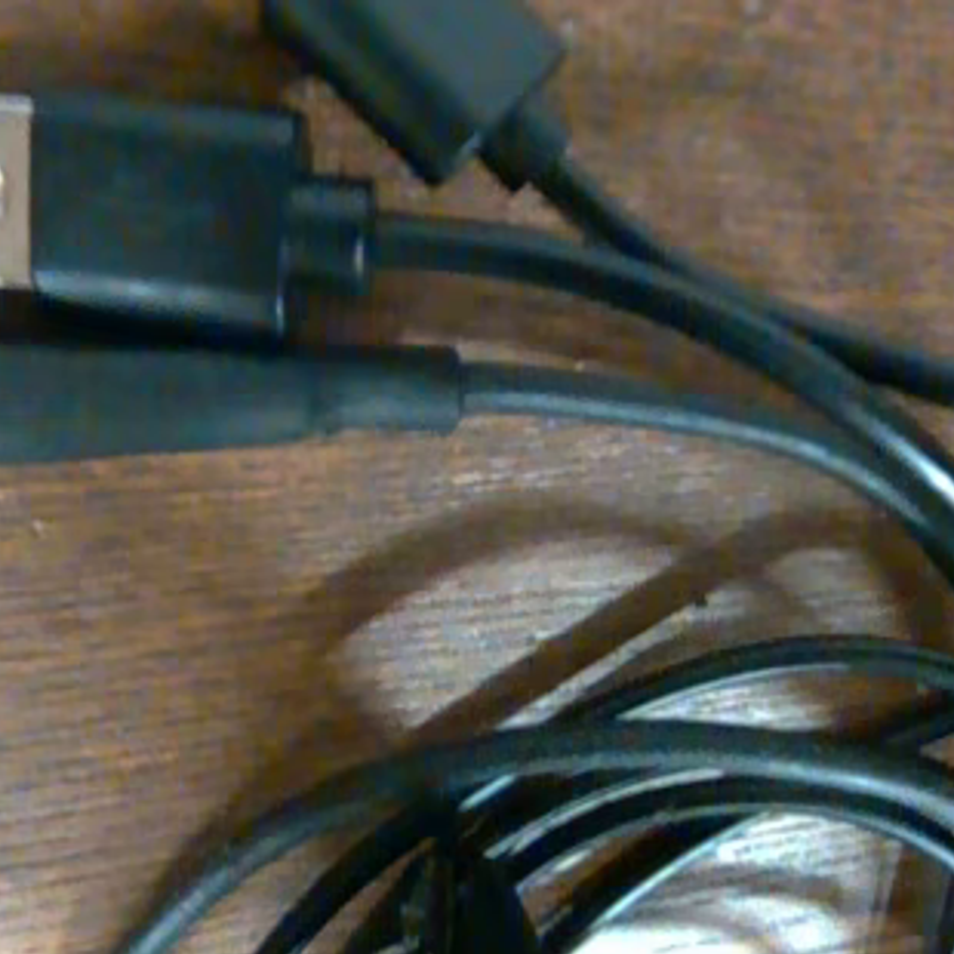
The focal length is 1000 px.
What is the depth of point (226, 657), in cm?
8.8
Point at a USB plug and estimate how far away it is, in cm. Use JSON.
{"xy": [149, 210], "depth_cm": 6.7}
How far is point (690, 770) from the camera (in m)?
0.100
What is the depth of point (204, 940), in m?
0.096
